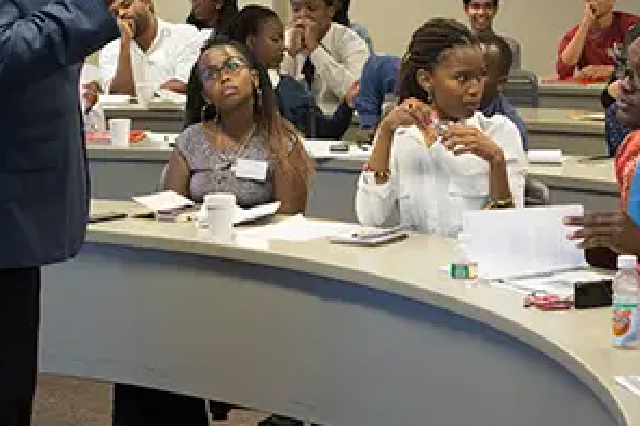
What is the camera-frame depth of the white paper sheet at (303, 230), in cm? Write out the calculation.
Edges: (235, 229), (355, 228)
True size parallel to the image plane ≈ 31.7 cm
Size in the image = √((355 - 235)² + (229 - 228)²) = 120 px
Focal length ≈ 1750 px
Distance from the camera = focal length · true size / size in the image = 1750 · 31.7 / 120 = 462.3 cm
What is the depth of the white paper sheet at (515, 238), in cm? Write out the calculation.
Edges: (460, 250), (577, 243)
True size parallel to the image plane ≈ 25.9 cm
Size in the image = √((577 - 460)² + (250 - 243)²) = 117 px
Distance from the camera = focal length · true size / size in the image = 1750 · 25.9 / 117 = 387.4 cm
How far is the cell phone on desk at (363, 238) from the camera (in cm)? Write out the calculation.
Edges: (329, 237), (408, 236)
True size parallel to the image plane ≈ 19.8 cm
Size in the image = √((408 - 329)² + (237 - 236)²) = 79 px
Distance from the camera = focal length · true size / size in the image = 1750 · 19.8 / 79 = 438.6 cm
